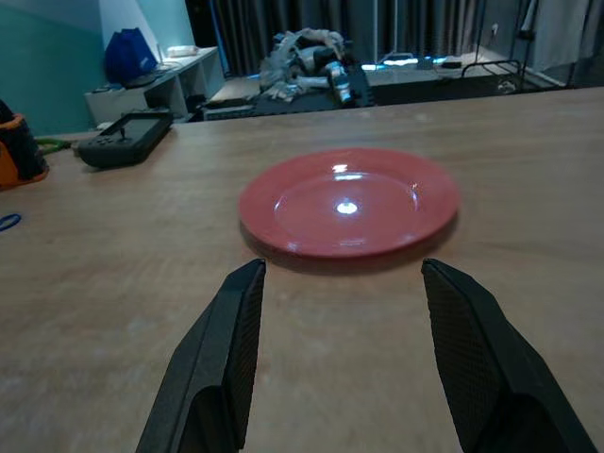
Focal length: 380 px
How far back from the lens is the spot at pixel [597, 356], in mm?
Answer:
~197 mm
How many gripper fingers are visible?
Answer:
There are two gripper fingers visible.
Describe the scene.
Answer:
A glossy red plate sits on a light wooden table in front of two black gripper fingers. A dark handheld device and an orange and black object are on the left side of the table. In the background there are dark curtains, a teal wall and a white shelf with a blue item on top.
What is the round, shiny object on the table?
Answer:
A red plate.
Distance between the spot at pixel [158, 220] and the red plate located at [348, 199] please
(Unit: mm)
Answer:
~197 mm
